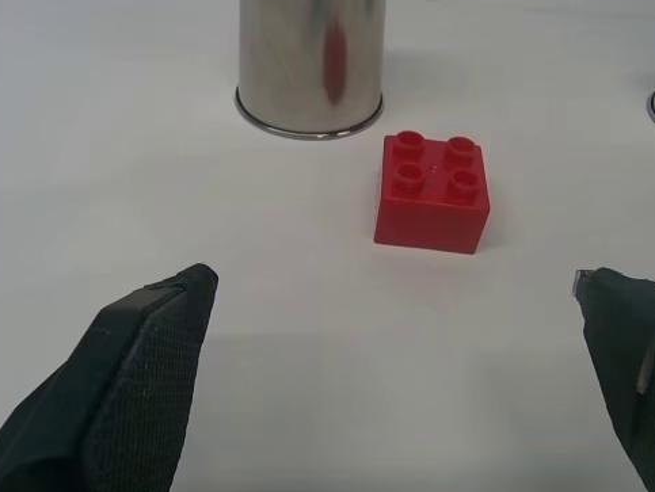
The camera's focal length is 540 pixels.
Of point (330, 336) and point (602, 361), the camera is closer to point (602, 361).
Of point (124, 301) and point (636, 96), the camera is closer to point (124, 301).
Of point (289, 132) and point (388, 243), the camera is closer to point (388, 243).
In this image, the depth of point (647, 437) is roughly seventy-five millimetres.
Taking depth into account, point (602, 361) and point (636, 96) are one hundred ninety-six millimetres apart.
